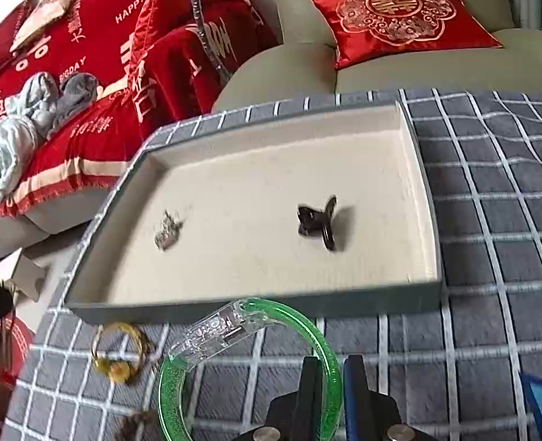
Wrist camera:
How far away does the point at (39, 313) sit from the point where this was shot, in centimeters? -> roughly 125.9 centimeters
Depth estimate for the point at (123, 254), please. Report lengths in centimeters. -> roughly 32.6 centimeters
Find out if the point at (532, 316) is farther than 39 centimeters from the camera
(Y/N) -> N
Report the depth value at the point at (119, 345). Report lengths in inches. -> roughly 9.9 inches
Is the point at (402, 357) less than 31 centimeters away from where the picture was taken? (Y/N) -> Y
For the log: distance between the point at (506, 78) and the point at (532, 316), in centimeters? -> roughly 59.7 centimeters
